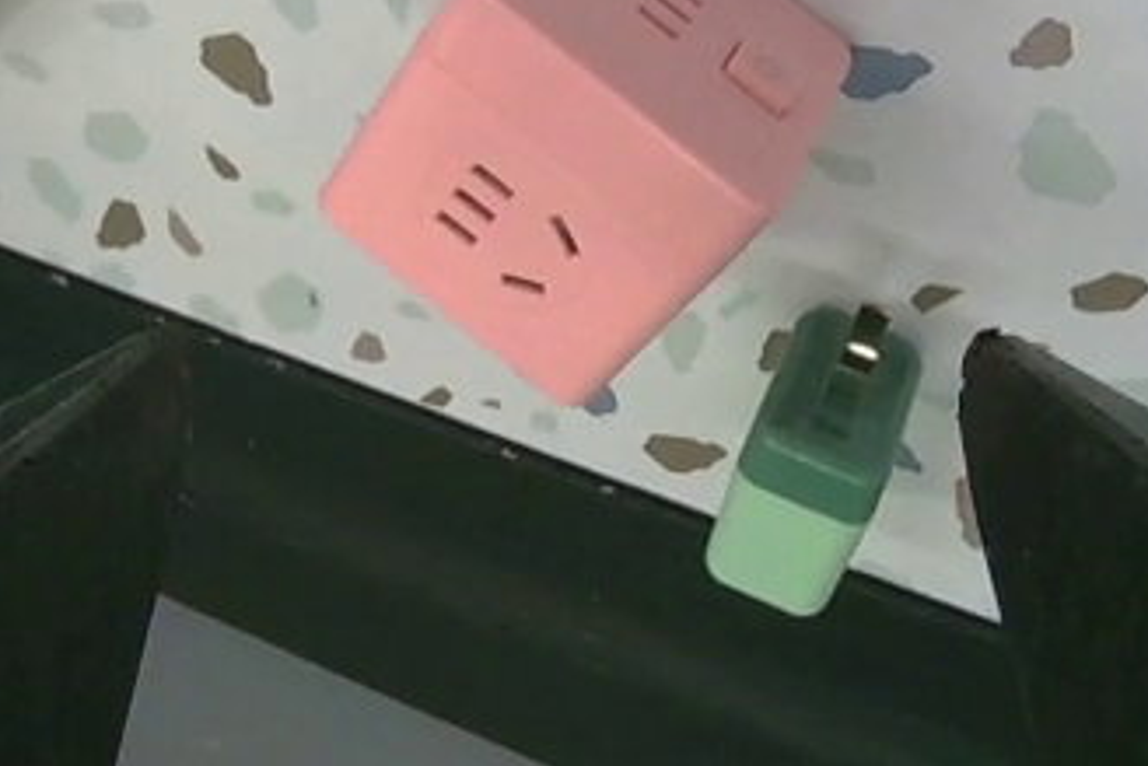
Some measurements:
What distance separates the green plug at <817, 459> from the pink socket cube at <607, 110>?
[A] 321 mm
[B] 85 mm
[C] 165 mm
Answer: [B]
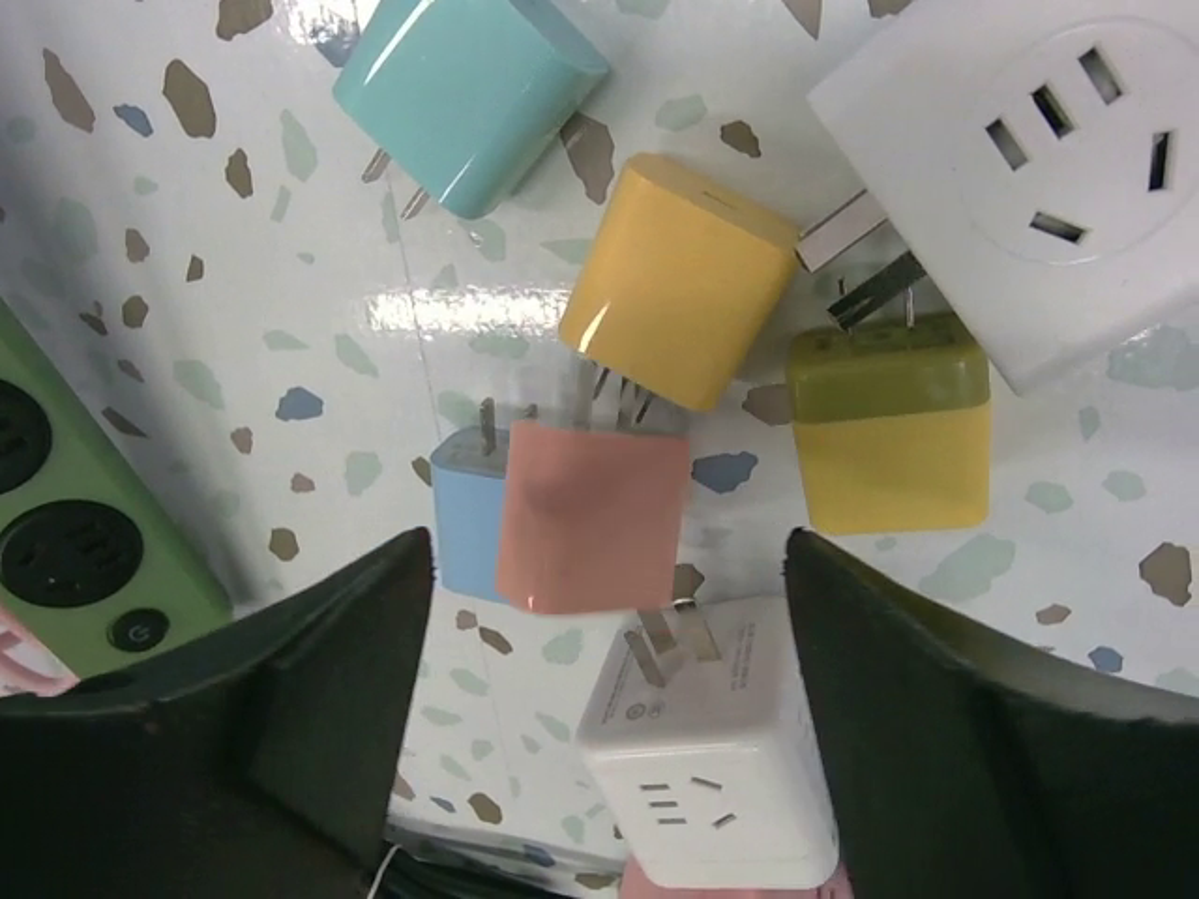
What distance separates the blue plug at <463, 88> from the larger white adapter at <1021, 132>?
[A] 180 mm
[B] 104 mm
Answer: [B]
